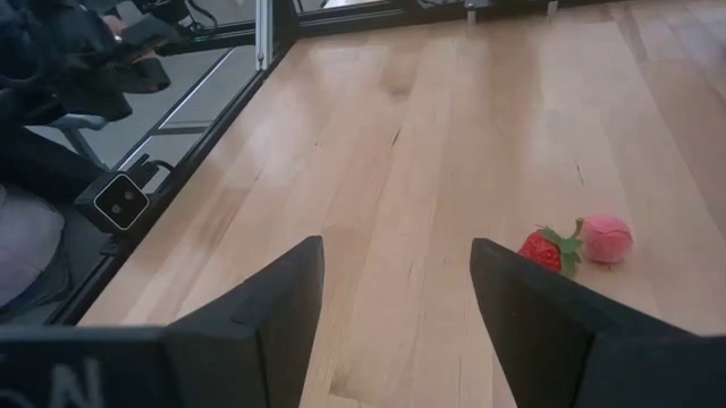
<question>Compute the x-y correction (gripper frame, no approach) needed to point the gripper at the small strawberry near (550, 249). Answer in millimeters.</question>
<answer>110 millimeters right and 54 millimeters down</answer>
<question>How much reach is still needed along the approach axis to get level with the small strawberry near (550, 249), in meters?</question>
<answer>approx. 0.113 meters</answer>
